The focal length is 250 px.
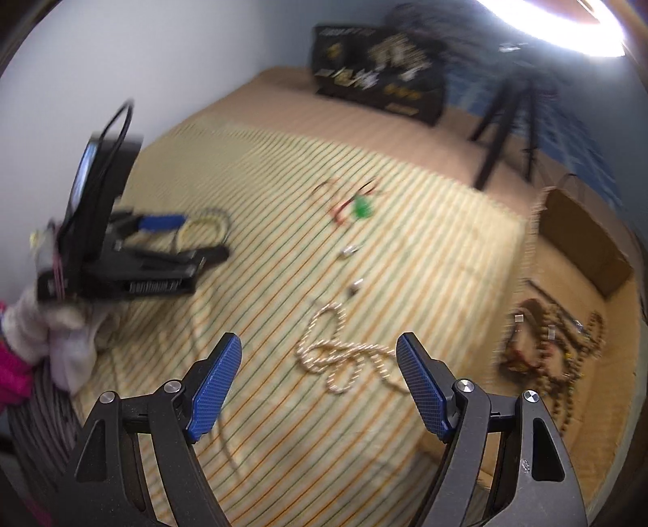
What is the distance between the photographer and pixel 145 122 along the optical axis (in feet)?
1.124

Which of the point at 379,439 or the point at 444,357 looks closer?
the point at 379,439

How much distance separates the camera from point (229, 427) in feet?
0.471

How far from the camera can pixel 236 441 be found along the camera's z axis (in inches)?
5.44

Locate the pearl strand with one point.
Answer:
(336,357)

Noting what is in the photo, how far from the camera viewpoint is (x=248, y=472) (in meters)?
0.126

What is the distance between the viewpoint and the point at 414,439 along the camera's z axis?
12.9 cm

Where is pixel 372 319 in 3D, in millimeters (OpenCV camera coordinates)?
(39, 36, 176)

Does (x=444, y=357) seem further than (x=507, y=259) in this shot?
No

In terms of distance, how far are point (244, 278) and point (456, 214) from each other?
0.210 metres

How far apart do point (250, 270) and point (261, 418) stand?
0.118 metres

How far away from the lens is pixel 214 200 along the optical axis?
10.10 inches

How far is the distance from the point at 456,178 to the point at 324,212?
17.0 centimetres

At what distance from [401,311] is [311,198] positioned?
0.139 m

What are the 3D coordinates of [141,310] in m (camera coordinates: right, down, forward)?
(-0.174, 0.040, 0.198)

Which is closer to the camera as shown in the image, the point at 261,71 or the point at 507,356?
the point at 507,356

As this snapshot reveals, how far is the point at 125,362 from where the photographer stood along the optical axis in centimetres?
17.2

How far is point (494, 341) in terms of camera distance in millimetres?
115
